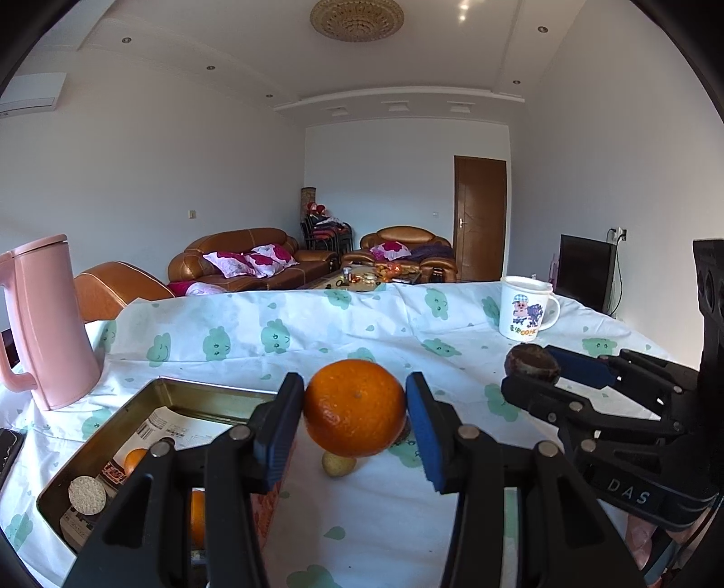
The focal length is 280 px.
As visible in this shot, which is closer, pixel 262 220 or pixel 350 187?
pixel 262 220

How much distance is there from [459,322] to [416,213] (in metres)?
4.130

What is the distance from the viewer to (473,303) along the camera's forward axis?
497 millimetres

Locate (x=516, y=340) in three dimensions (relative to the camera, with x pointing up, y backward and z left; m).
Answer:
(-0.054, -0.418, -0.281)

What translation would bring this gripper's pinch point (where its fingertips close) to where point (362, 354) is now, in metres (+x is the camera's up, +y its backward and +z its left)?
(-0.028, -0.252, -0.011)

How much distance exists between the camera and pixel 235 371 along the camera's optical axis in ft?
1.085

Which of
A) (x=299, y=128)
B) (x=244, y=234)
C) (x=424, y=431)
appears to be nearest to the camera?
(x=424, y=431)

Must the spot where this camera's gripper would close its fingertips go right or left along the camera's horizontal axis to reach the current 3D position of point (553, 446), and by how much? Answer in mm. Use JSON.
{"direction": "right", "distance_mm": 61}

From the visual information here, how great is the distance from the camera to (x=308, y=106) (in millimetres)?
3393

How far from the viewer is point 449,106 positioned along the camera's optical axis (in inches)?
124.69

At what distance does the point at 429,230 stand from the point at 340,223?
144.4 centimetres

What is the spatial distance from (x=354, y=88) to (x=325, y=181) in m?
1.803

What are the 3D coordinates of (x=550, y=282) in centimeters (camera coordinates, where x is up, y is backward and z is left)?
(25.2, -206.6, -179.7)

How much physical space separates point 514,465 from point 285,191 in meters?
4.598

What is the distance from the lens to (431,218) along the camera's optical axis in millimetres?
4166

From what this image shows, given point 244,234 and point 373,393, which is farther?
point 244,234

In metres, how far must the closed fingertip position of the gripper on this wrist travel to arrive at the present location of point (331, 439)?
0.033

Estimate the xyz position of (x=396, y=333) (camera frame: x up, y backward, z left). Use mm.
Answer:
(-38, -445, -68)

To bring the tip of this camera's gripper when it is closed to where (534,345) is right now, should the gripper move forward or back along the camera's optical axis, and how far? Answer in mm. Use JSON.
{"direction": "forward", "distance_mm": 19}

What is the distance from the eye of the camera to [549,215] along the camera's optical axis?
8.261 ft

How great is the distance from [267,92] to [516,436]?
14.078 ft

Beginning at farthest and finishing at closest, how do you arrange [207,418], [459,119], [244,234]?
[459,119]
[244,234]
[207,418]

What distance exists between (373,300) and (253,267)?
2.399 m

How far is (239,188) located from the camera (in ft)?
10.161

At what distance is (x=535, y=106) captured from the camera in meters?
2.240

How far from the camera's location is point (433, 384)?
1.016ft

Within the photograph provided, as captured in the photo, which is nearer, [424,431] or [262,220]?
[424,431]
